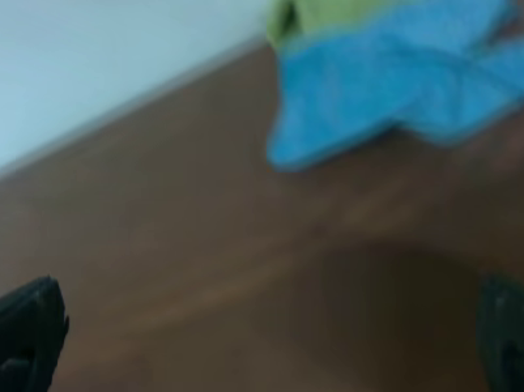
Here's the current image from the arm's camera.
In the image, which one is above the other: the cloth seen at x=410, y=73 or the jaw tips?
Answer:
The cloth seen at x=410, y=73 appears above the jaw tips in the image.
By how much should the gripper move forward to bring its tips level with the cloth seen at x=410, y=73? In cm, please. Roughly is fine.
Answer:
About 27 cm.
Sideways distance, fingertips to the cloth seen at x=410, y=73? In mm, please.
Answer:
Best guess: 119 mm right.
